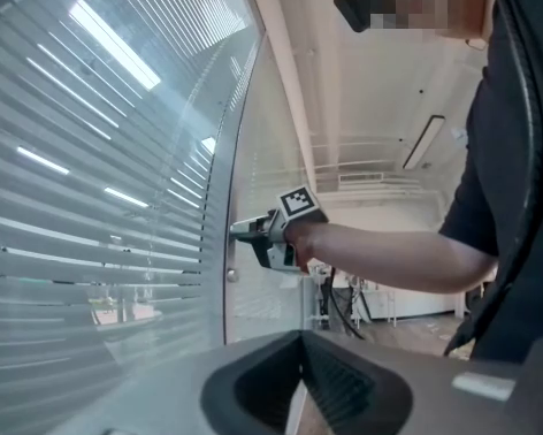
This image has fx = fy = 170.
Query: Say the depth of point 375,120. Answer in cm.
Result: Approx. 221.6 cm.
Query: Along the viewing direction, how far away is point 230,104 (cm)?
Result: Approx. 43.5 cm.
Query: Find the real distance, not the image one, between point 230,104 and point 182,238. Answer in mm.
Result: Approx. 374 mm.
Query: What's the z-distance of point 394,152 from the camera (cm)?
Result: Approx. 269.5 cm.
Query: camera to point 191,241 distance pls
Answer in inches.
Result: Approx. 11.3 in.
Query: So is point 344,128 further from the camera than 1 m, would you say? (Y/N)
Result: Y.
